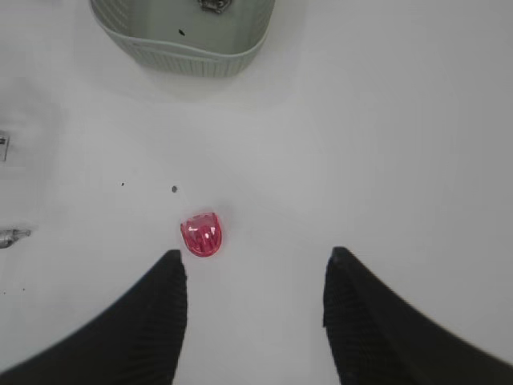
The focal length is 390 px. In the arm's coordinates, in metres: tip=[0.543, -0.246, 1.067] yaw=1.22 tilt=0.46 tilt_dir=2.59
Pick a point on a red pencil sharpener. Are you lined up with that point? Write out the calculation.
Red pencil sharpener: at (201, 234)
Going straight down, the gripper lands at: (222, 208)
Gap right in the image ≈ -0.020 m
Gap up in the image ≈ -0.024 m
Image right, in the arm's axes = (cos(yaw), sin(yaw)) = (cos(1.22), sin(1.22)) = (0.344, 0.939)
Image up, in the arm's axes = (-sin(yaw), cos(yaw)) = (-0.939, 0.344)
Move = gap right * image right + gap up * image up = -0.020 * (0.344, 0.939) + (-0.024) * (-0.939, 0.344) = (0.016, -0.027) m
Target = tip + move = (0.543, -0.246) + (0.016, -0.027) = (0.559, -0.273) m
Distance to move = sqrt(0.016^2 + (-0.027)^2) = 0.031 m
Lined up (within 0.02 m)? 0.031 >= 0.02, so no
